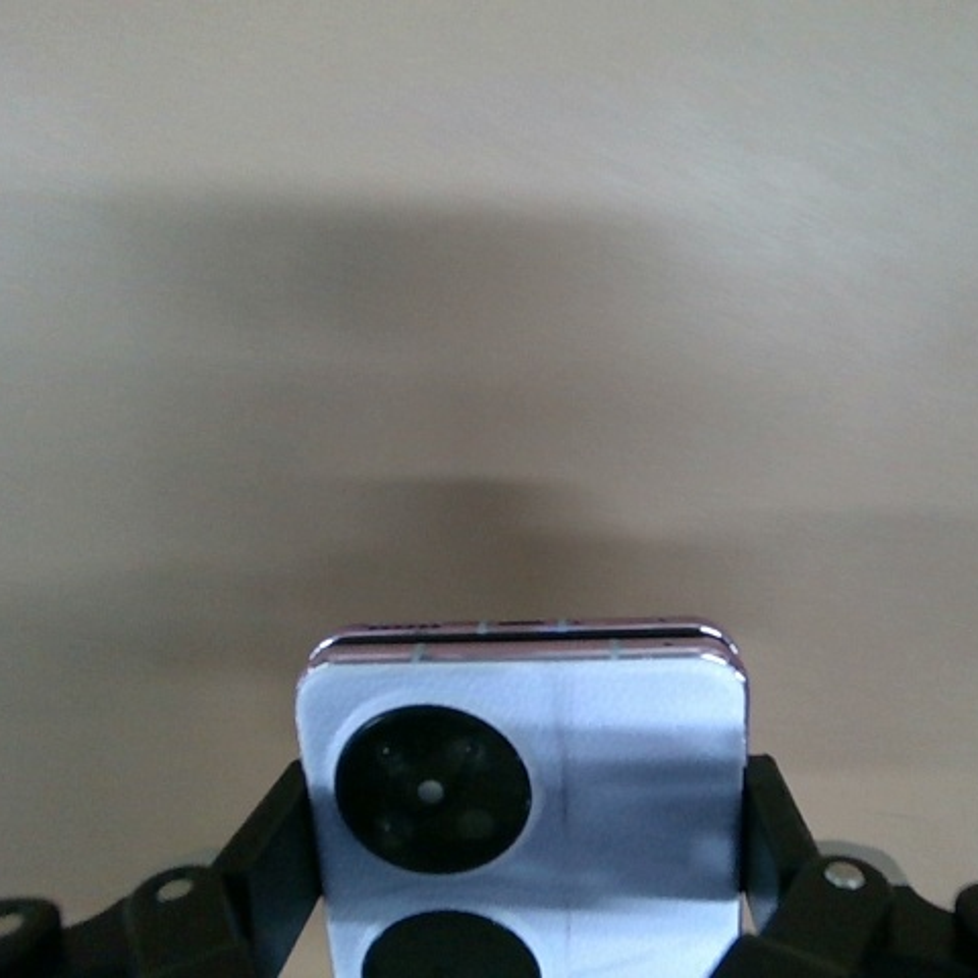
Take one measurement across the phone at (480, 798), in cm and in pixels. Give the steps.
Physical size ≈ 7.2 cm
Edges: (312, 798), (740, 798)
Size in the image = 740 - 312 = 428 px
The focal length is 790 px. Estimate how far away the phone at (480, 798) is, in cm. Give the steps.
Depth = focal length × physical size / size in the image = 790 × 7.2 / 428 = 13.3 cm
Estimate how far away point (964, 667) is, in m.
0.25
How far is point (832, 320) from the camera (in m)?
0.22
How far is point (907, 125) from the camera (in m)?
0.21
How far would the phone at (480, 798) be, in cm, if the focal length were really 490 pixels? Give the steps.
Depth = focal length × physical size / size in the image = 490 × 7.2 / 428 = 8.2 cm
